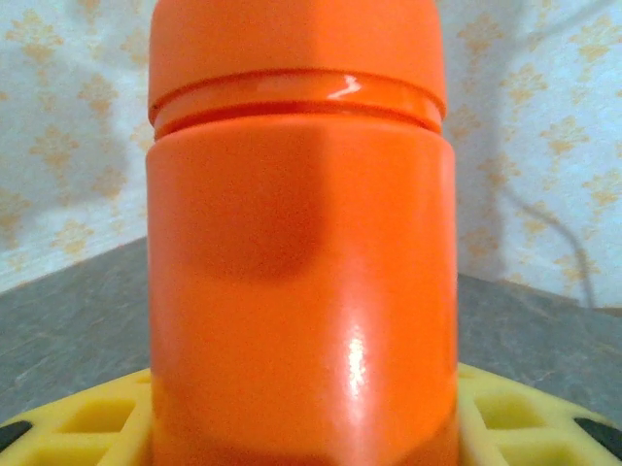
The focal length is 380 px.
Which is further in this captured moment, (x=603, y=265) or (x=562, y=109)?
(x=603, y=265)

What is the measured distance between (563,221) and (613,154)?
10.9 cm

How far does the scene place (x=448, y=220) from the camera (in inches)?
2.37

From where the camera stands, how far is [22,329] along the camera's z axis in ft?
1.311

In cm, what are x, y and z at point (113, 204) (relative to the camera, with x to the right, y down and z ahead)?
(-29.1, -4.5, 57.3)

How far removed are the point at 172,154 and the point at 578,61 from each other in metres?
0.626

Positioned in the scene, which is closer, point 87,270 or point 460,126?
point 87,270

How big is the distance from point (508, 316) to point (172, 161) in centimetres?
54.0

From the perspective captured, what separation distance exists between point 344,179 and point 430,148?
16 millimetres

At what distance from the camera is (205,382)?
52 mm

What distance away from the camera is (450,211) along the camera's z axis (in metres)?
0.061

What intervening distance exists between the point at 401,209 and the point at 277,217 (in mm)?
17

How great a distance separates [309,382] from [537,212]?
638 mm

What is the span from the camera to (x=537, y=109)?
1.767 feet

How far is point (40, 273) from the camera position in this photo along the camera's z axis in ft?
1.628

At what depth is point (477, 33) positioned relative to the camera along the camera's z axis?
542 millimetres

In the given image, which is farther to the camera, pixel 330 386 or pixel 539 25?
pixel 539 25

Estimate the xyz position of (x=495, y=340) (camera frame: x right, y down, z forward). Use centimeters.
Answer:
(22.3, 12.6, 44.9)

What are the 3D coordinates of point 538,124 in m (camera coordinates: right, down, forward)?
(0.334, -0.157, 0.544)

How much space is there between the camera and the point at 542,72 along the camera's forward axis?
1.714 ft

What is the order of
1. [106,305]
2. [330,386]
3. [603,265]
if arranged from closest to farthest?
[330,386] < [106,305] < [603,265]

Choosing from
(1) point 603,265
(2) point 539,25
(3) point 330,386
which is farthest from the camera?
(1) point 603,265

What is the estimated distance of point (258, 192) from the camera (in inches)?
1.94
